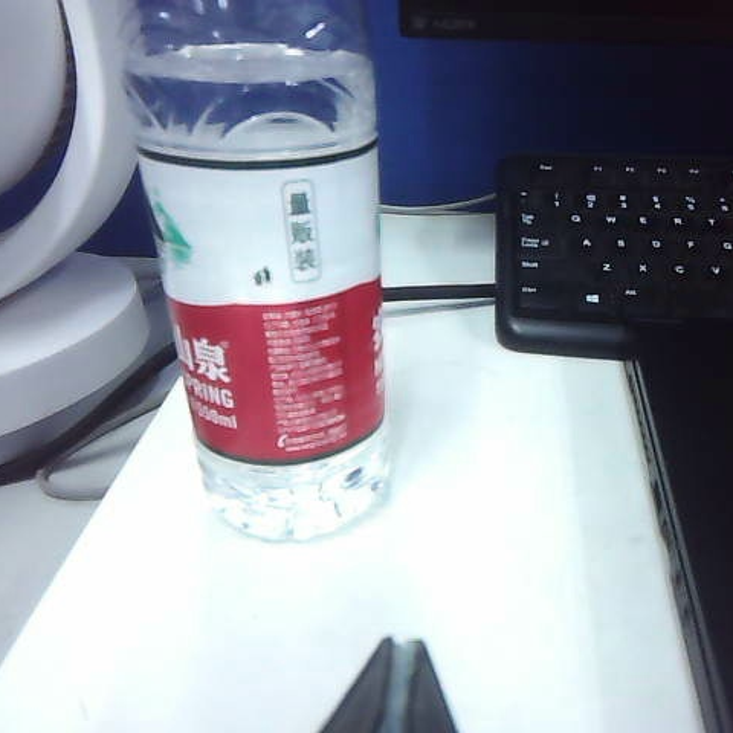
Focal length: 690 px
Give the straight-line distance between the bottle located at (251,95) and the tool tip.
128 millimeters
How distant is the separate black keyboard located at (614,248) from the gripper fingertips?
307 millimeters
